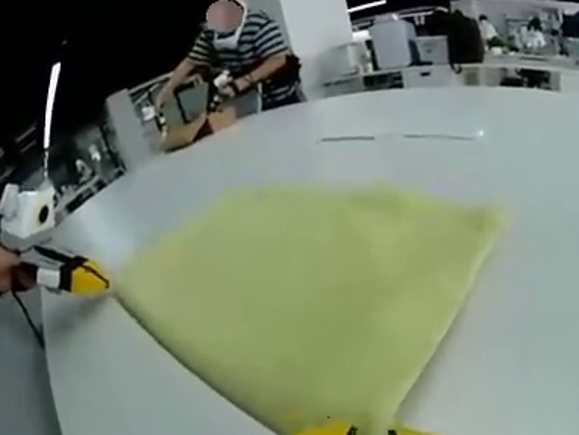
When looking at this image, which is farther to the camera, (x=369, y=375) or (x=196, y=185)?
(x=196, y=185)

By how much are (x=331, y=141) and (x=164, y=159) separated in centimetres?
95.9

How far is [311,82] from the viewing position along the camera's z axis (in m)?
2.846

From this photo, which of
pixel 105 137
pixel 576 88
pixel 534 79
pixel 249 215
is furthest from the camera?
pixel 105 137

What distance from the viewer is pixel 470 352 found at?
4.88 inches

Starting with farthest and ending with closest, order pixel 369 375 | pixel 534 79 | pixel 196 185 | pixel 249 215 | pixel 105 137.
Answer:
pixel 105 137 > pixel 534 79 > pixel 196 185 > pixel 249 215 > pixel 369 375

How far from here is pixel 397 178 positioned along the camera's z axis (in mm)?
344

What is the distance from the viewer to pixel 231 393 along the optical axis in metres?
0.160

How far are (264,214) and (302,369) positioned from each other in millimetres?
204

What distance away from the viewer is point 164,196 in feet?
2.217

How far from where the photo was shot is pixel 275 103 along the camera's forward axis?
1.668 m

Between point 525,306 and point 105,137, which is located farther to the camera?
point 105,137

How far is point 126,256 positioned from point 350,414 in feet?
1.386

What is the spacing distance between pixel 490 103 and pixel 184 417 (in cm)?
75.2

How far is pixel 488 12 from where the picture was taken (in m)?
3.982

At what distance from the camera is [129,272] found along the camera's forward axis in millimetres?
371

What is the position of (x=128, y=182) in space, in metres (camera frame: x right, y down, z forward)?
(-0.674, -0.168, 1.214)

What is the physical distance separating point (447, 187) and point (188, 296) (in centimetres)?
26.3

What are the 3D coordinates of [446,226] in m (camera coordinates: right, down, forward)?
(0.119, 0.004, 0.226)

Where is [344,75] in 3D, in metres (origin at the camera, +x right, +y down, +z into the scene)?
(0.422, -1.289, 2.657)

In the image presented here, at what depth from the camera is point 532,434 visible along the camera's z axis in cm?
7.6

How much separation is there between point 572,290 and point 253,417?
0.631 feet

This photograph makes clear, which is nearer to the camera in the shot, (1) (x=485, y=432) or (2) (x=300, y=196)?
(1) (x=485, y=432)
